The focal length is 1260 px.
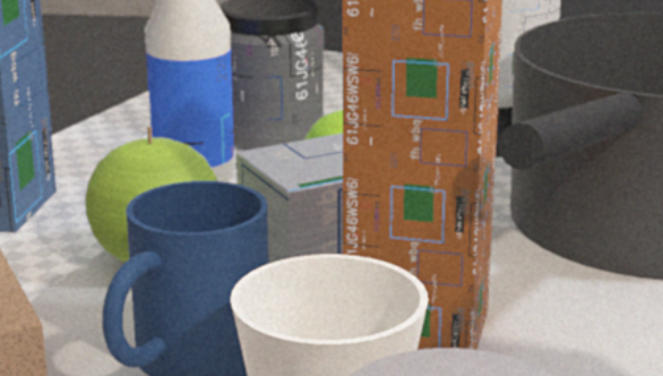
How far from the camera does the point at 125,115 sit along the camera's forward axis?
1.051m

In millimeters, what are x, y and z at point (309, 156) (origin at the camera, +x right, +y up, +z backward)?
(-14, 19, -772)

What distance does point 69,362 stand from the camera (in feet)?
2.196

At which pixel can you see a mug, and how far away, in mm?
(186,281), 623 mm

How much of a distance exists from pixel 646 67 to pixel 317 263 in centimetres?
40.0

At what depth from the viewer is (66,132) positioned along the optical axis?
101.1cm

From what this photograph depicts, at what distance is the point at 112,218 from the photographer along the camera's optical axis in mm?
739

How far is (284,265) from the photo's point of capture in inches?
23.57

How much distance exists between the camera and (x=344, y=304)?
0.608 meters

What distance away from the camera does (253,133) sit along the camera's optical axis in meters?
0.958

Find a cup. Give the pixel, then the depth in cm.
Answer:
(311, 366), 53.3 cm

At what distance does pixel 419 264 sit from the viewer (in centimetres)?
64.1

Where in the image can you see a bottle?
(191, 65)

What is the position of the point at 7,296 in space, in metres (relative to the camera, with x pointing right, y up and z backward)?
(-0.167, -0.056, -0.650)
